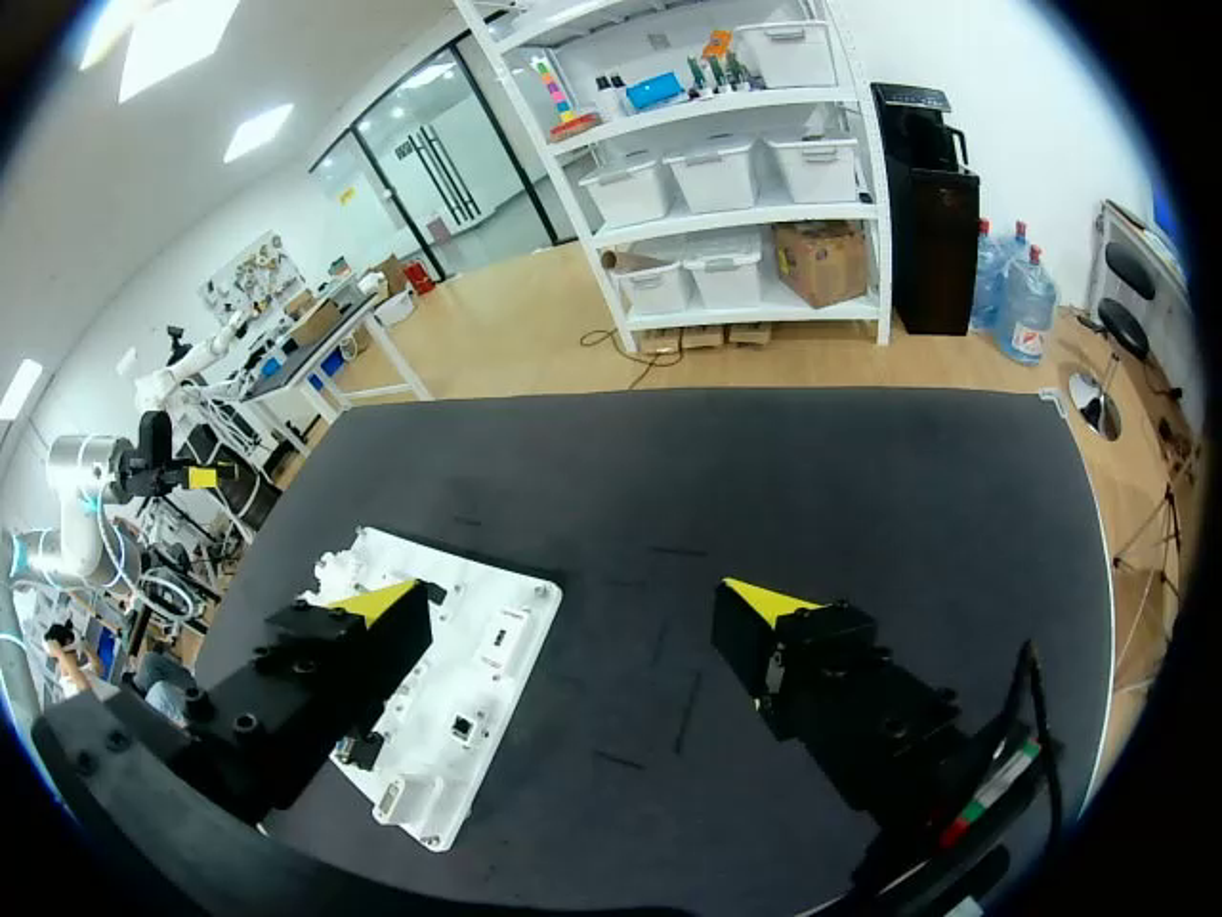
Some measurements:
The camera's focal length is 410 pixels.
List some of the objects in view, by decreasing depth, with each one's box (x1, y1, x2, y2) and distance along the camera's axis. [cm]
- brown cardboard box: [372, 256, 409, 296]; 315.8 cm
- brown cardboard box: [636, 329, 682, 355]; 161.6 cm
- brown cardboard box: [292, 300, 342, 348]; 157.0 cm
- brown cardboard box: [682, 325, 724, 350]; 152.9 cm
- white storage bin: [615, 237, 695, 315]; 145.7 cm
- brown cardboard box: [727, 323, 771, 346]; 142.6 cm
- white metal shelf: [628, 277, 880, 331]; 132.7 cm
- white storage bin: [684, 229, 762, 309]; 130.7 cm
- white storage bin: [579, 151, 672, 225]; 117.0 cm
- brown cardboard box: [773, 222, 867, 308]; 108.3 cm
- white metal shelf: [592, 185, 878, 248]; 102.6 cm
- white storage bin: [663, 134, 756, 214]; 99.4 cm
- white storage bin: [766, 130, 857, 203]; 84.0 cm
- white plastic panel: [304, 527, 561, 852]; 24.6 cm

